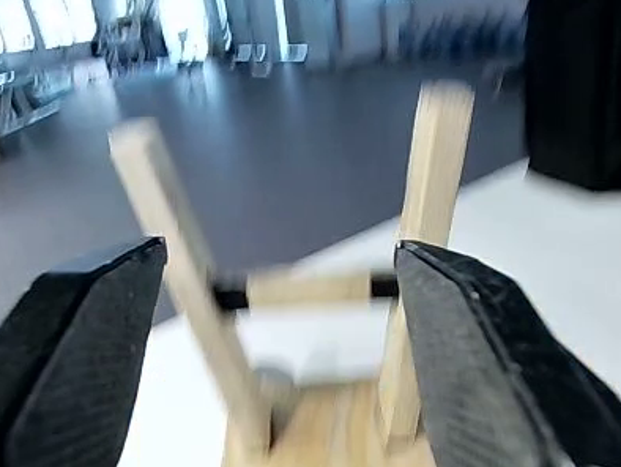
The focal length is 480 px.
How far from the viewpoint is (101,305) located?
0.07 metres

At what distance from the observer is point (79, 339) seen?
63 millimetres

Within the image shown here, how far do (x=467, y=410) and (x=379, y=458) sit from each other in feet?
0.93

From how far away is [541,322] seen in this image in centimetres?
6.6

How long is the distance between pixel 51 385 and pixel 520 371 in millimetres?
57

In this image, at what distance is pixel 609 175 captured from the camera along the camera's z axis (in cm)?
62.1

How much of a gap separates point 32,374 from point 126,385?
0.03m

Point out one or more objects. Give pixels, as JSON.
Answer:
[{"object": "crossbar", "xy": [308, 286]}]

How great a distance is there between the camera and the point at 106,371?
0.07 metres

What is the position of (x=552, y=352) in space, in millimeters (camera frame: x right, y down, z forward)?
(30, 15, 61)

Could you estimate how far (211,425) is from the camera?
0.36m

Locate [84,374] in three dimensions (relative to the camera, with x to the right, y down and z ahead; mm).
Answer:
(-31, 19, 65)

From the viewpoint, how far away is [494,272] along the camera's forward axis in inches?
2.97

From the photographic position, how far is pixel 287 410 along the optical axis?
0.36 meters

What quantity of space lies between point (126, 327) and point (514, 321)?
0.06 m
